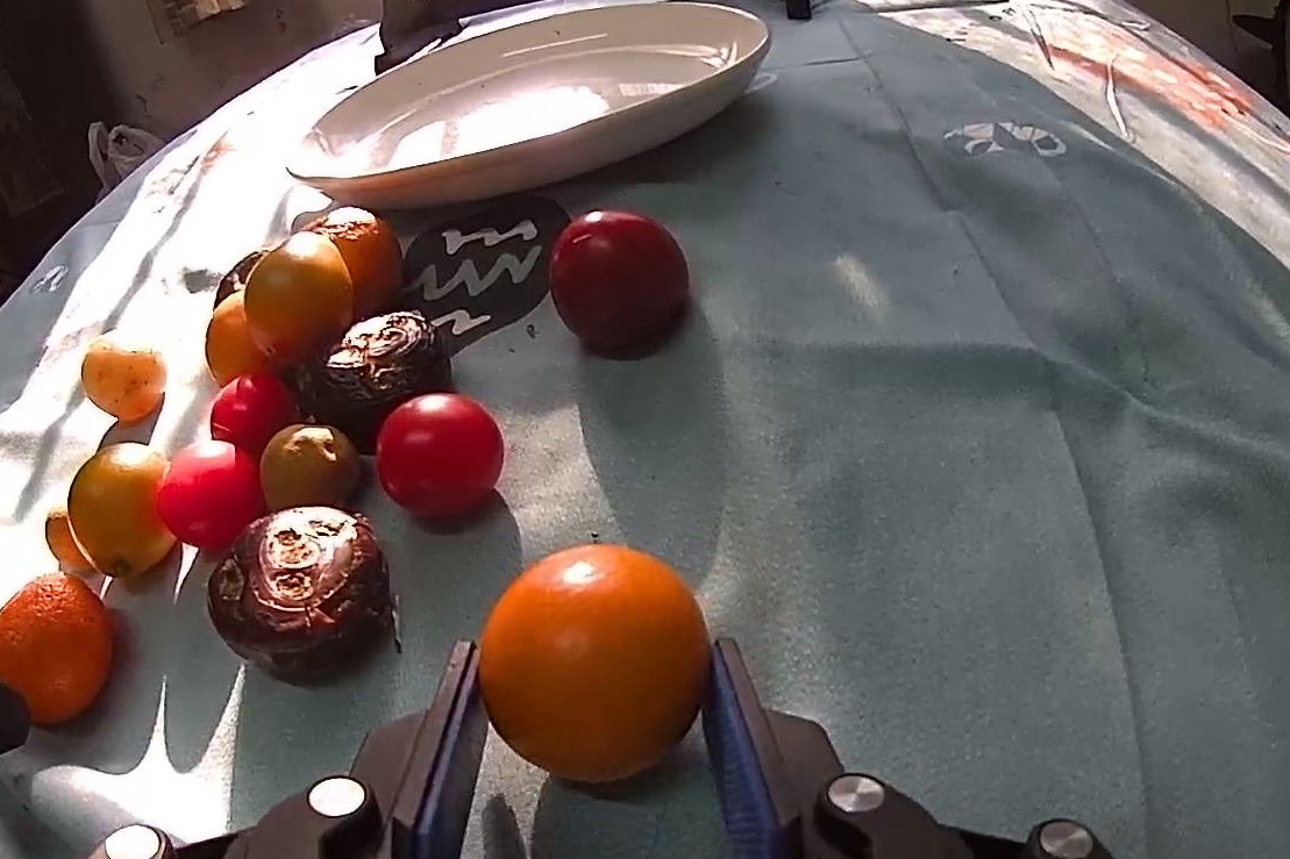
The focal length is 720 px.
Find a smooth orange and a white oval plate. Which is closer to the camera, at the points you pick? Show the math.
Smooth orange: at (593, 648), depth ≈ 10.1 cm
White oval plate: at (574, 92), depth ≈ 35.6 cm
Comparison: 10.1 < 35.6
Answer: smooth orange
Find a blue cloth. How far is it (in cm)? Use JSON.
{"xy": [1077, 459], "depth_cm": 13.8}
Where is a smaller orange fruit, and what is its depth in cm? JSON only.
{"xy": [50, 637], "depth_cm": 14.4}
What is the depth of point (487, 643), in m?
0.112
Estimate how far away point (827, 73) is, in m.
0.322
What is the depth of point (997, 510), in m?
0.136
